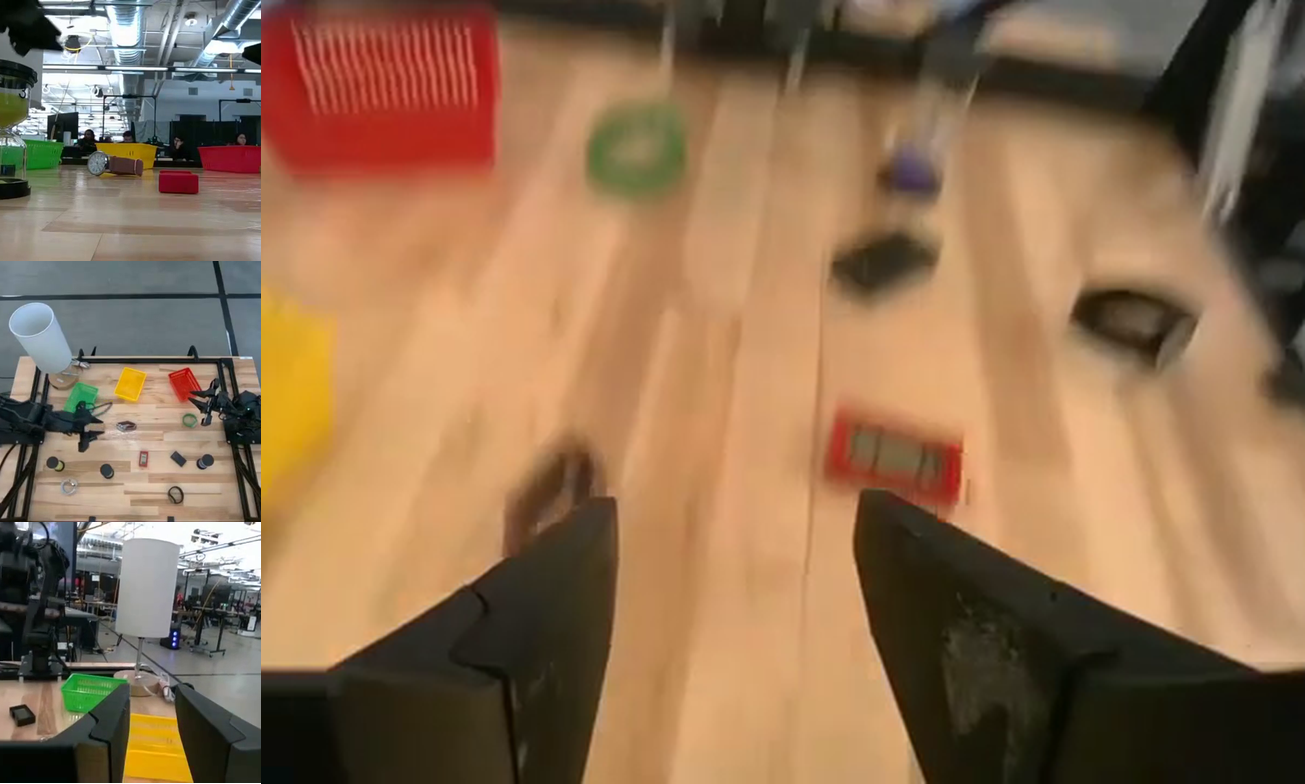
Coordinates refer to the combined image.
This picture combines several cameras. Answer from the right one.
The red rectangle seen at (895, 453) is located 25 centimeters from the end effector's fingertips.
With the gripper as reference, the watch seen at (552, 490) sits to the left.
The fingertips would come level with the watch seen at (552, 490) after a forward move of 19 centimeters.
